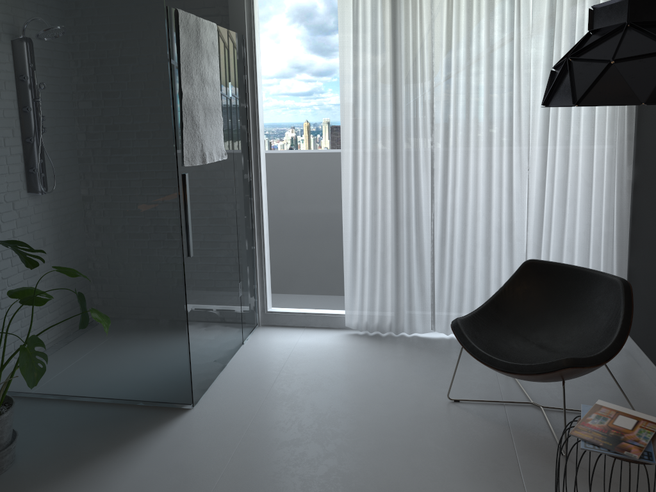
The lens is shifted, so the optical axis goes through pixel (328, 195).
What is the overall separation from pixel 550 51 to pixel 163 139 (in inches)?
92.7

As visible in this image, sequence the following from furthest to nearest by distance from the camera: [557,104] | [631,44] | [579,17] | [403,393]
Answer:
[579,17] → [403,393] → [557,104] → [631,44]

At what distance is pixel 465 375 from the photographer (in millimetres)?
3350

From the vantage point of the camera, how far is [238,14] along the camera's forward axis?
388cm

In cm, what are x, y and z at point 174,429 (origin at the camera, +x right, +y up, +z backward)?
(-78, -118, -286)

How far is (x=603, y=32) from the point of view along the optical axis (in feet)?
5.76

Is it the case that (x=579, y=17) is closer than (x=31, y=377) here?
No

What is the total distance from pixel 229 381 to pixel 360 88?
6.69 ft

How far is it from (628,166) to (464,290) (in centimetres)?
130

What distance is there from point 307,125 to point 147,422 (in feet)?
6.98

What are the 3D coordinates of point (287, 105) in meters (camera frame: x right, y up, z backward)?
(-0.28, 0.64, -3.99)

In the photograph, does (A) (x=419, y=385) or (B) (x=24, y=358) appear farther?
(A) (x=419, y=385)

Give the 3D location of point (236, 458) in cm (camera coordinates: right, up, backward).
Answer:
(-42, -121, -261)

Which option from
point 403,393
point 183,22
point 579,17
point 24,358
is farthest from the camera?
point 579,17

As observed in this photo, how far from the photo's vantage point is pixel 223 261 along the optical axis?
3.51 m

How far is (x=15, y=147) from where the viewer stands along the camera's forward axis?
119 inches

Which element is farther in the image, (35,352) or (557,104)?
(35,352)

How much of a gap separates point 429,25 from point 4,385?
308 centimetres

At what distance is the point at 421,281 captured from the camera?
152 inches

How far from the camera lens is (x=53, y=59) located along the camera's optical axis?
290 centimetres

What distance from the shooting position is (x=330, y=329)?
162 inches

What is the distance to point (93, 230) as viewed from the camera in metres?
3.01

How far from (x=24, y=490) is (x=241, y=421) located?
99 cm
